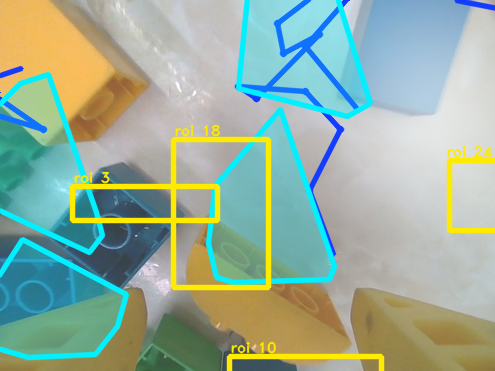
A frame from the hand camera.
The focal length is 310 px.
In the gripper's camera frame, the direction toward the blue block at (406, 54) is up.
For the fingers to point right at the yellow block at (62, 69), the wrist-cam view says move up.
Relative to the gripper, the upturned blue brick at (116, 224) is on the left.
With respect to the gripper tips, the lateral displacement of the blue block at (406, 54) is 5.2 cm right.
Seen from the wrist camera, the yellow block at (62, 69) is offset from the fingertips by 5.2 cm left.
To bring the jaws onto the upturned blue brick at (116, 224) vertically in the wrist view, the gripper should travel 1.2 cm up.
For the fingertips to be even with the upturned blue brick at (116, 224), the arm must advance 2.6 cm.
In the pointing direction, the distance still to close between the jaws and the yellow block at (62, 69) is 2.1 cm.
